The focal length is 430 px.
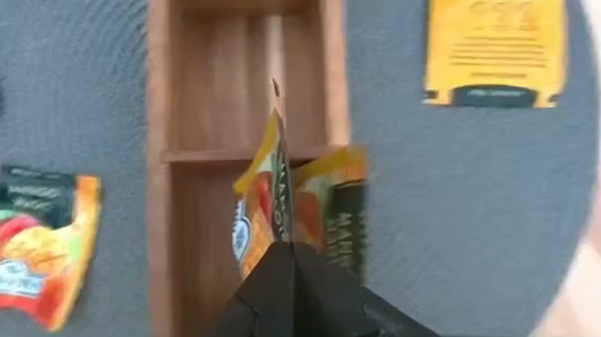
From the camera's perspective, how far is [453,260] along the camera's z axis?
21.7 centimetres

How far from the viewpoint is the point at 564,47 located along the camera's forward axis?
228 millimetres

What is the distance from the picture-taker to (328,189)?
15.0 centimetres

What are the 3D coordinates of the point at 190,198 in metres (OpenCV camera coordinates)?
(-0.052, 0.014, 0.196)

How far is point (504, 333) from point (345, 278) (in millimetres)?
169

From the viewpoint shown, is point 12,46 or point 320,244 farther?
point 12,46

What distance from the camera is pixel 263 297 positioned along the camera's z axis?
72mm

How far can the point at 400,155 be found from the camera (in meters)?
0.221

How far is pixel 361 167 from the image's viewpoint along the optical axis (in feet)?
0.471

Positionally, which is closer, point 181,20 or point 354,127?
point 181,20

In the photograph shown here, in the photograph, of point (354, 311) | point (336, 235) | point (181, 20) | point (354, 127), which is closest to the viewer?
point (354, 311)

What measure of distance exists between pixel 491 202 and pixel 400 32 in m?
0.097

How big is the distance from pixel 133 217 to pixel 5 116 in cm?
8.4

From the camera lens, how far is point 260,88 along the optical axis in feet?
0.690

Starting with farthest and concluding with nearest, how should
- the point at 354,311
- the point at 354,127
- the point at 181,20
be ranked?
the point at 354,127 > the point at 181,20 > the point at 354,311

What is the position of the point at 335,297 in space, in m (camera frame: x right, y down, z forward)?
(0.006, 0.023, 0.075)

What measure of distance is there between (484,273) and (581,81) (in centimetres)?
11.0

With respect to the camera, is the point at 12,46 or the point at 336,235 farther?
the point at 12,46

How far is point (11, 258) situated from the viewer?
186mm

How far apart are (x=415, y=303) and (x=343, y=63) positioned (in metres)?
0.121

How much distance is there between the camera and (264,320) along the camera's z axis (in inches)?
2.52

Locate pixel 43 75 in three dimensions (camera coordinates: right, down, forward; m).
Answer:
(-0.131, -0.048, 0.206)

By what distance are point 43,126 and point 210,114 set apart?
8.6 centimetres
